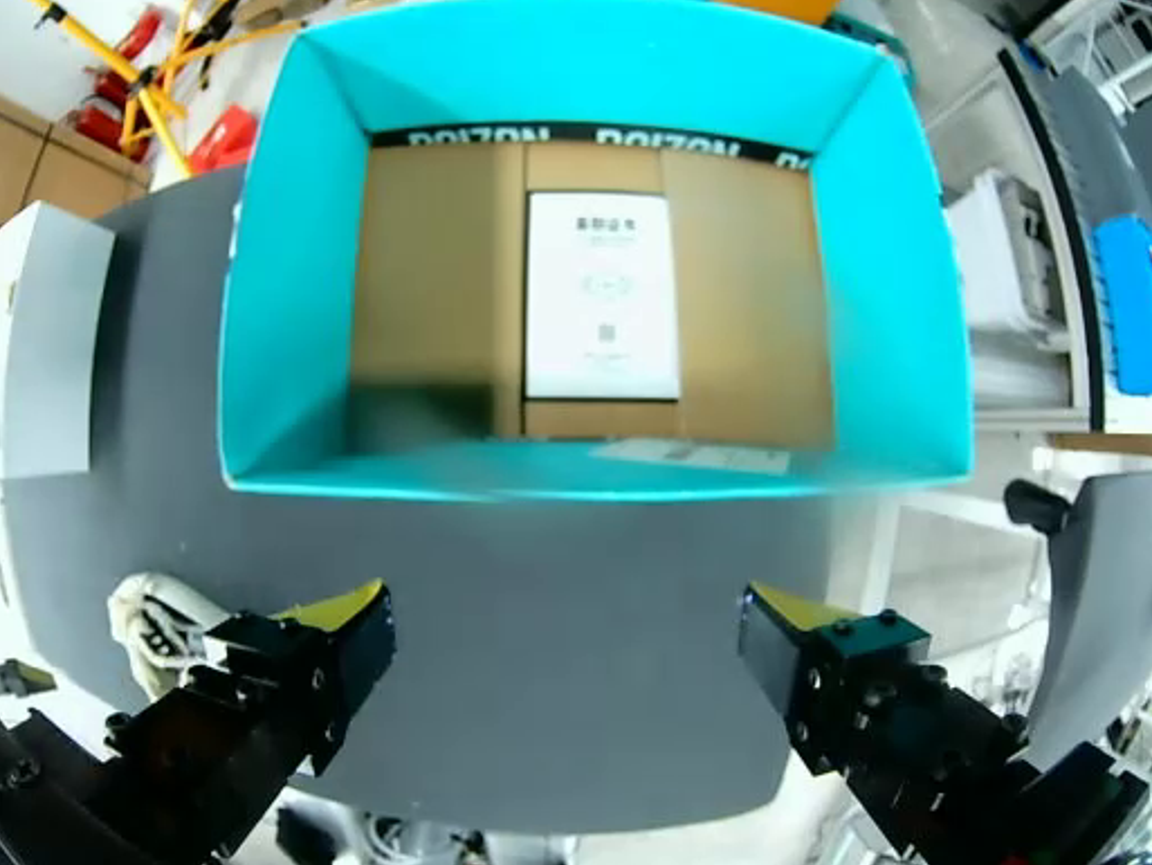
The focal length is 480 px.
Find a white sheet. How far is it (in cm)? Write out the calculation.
Position in the image: (600, 295)
Opposite edges: (525, 294), (674, 297)
Size in the image = sqrt((674 - 525)^2 + (297 - 294)^2) = 149 px
Physical size ≈ 11.2 cm
Distance from the camera = focal length * physical size / size in the image = 480 * 11.2 / 149 = 36.1 cm
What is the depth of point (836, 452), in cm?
32.9
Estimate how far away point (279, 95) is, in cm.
19.3
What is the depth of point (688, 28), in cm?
21.2
